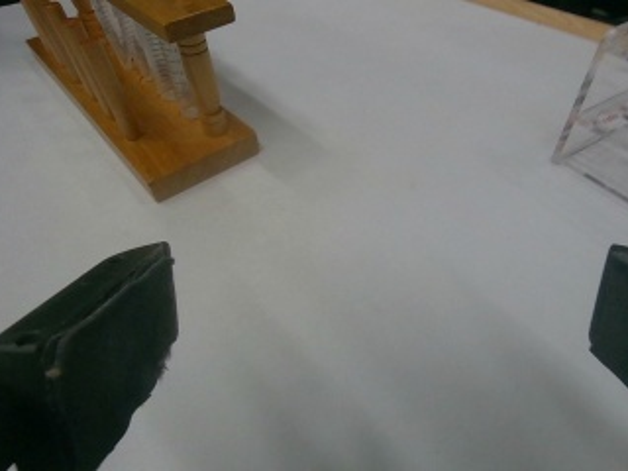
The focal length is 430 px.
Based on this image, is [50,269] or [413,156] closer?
[50,269]

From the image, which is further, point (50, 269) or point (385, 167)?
point (385, 167)

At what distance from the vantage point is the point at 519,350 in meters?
0.163

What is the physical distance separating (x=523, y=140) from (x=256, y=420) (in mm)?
219

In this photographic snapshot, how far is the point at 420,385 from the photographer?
0.157 metres

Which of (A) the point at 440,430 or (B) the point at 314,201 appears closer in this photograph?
(A) the point at 440,430

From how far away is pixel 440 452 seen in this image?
14.1 centimetres

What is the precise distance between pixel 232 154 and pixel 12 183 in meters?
0.130

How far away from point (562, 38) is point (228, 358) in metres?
0.369

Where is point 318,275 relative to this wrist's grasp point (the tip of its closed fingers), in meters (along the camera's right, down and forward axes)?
(-0.013, 0.012, 0.084)

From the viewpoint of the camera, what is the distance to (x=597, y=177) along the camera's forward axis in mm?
222

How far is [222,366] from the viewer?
16.9 cm

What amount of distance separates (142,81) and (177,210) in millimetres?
125

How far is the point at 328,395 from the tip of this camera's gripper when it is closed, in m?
0.071

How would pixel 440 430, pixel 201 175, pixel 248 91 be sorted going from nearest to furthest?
pixel 440 430 → pixel 201 175 → pixel 248 91

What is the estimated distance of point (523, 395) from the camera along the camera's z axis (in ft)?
0.495

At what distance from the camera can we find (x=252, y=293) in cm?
19.2

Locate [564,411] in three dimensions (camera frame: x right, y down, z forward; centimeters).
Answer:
(8.9, 6.2, 14.6)

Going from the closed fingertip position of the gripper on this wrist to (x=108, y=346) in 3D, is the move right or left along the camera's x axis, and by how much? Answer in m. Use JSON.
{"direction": "left", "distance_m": 0.047}

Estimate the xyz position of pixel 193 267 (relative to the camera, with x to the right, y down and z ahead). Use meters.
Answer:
(-0.056, 0.015, 0.204)

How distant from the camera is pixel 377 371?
16.2 cm

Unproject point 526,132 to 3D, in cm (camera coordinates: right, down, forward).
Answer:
(13.4, -6.5, 25.9)

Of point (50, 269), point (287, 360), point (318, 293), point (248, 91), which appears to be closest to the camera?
point (287, 360)

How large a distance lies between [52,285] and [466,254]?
0.631 feet

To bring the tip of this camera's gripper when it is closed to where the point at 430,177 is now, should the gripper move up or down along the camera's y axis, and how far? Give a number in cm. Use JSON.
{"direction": "up", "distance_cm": 3.9}

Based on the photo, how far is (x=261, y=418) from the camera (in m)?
0.154

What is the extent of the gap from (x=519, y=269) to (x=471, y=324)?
39 mm
